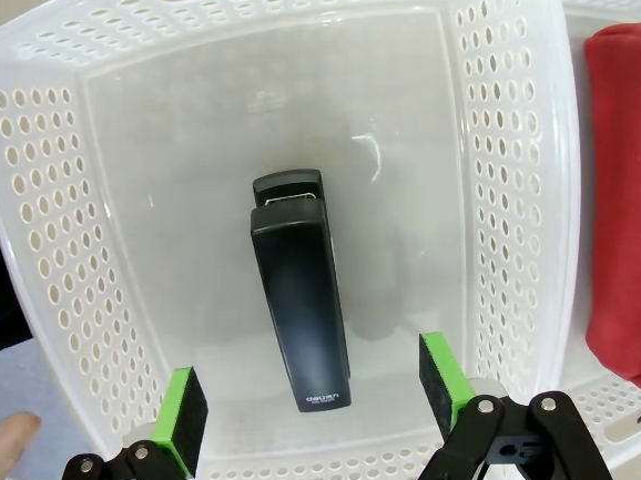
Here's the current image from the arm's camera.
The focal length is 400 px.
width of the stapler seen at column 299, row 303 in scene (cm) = 2.8
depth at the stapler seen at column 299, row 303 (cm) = 16.1
